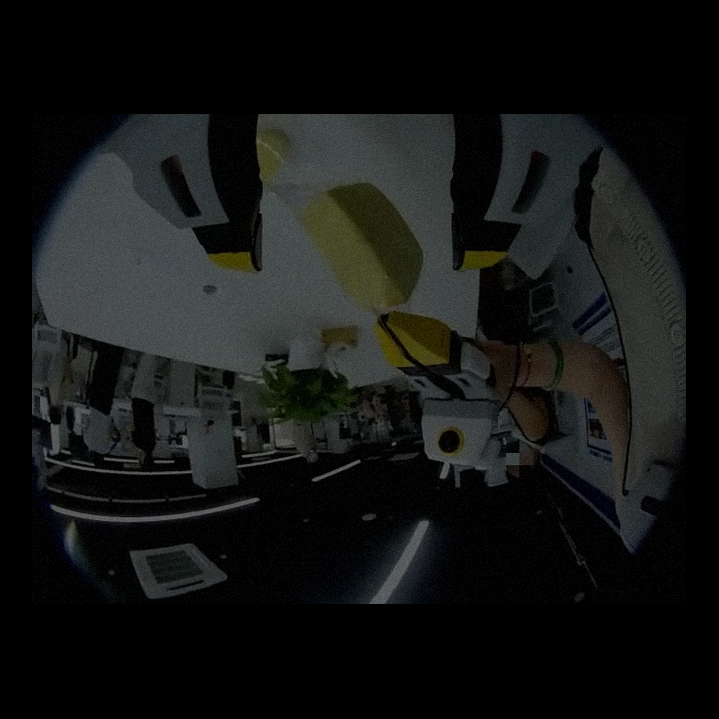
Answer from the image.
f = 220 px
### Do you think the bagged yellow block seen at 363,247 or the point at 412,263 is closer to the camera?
the bagged yellow block seen at 363,247

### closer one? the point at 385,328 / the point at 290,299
the point at 385,328

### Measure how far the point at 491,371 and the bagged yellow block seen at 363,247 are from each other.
about 143 mm

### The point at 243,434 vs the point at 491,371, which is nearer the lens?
the point at 491,371

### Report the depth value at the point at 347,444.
about 5381 mm

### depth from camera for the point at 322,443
about 5355 mm

